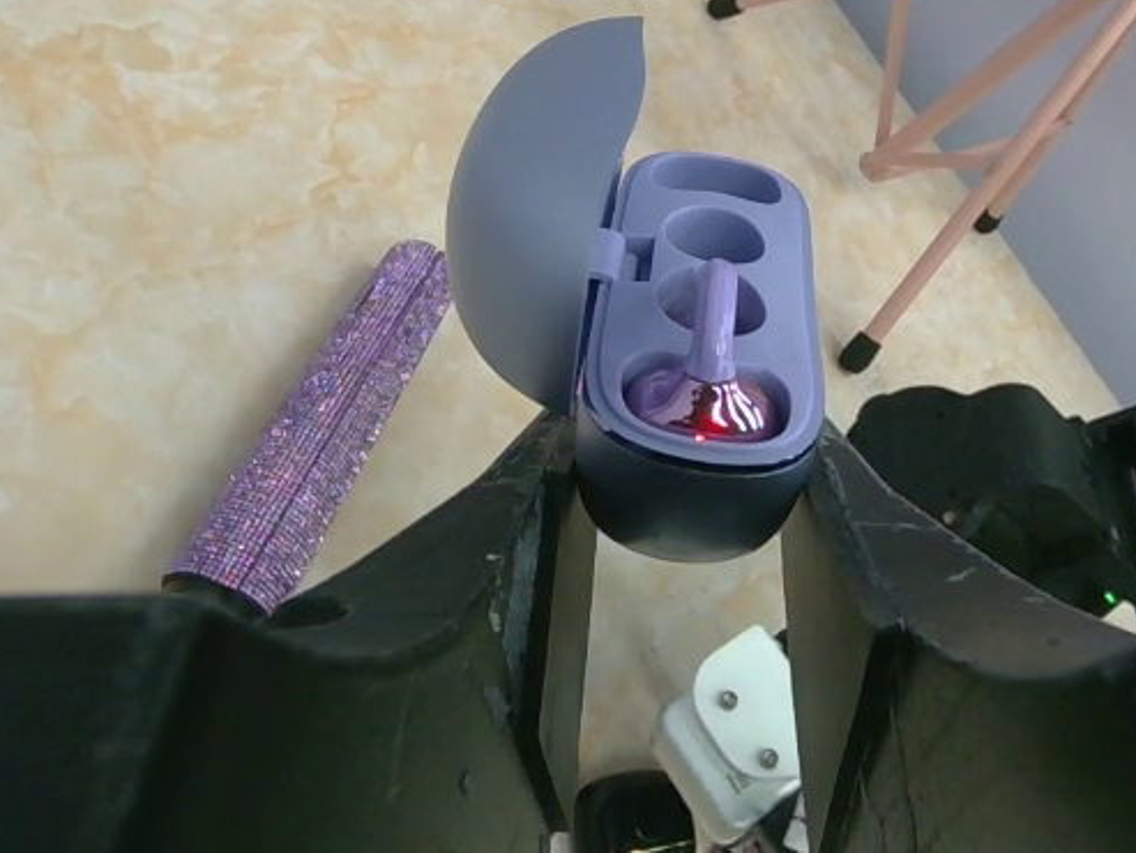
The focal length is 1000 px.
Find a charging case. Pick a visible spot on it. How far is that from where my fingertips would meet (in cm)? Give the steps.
Where the fingertips would meet: at (684, 429), depth ≈ 14.9 cm
Charging case: at (584, 240), depth ≈ 11.6 cm
Forward = object depth − fingertip depth = 11.6 − 14.9 = -3.3 cm
Right of the fingertips ≈ -1.2 cm
Down from the fingertips ≈ -2.6 cm
Distance = √(forward² + right² + down²) = √((-3.3)² + (-1.2)² + (-2.6)²) = 4.4 cm
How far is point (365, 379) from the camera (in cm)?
39.7
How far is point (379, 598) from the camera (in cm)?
7.6
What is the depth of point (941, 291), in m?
0.784
